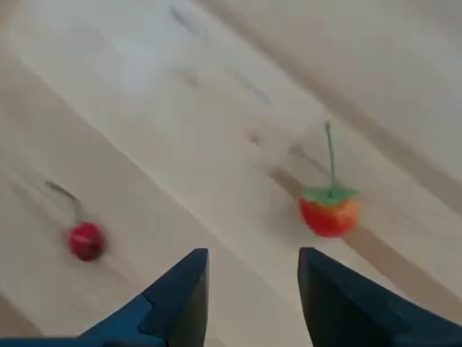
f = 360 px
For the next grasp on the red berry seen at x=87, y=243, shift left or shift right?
Confirmed: left.
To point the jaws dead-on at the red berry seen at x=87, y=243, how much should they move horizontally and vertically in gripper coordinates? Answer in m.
Move the gripper 0.083 metres to the left and 0.033 metres down.
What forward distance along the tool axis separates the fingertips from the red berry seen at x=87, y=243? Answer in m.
Around 0.080 metres to go.
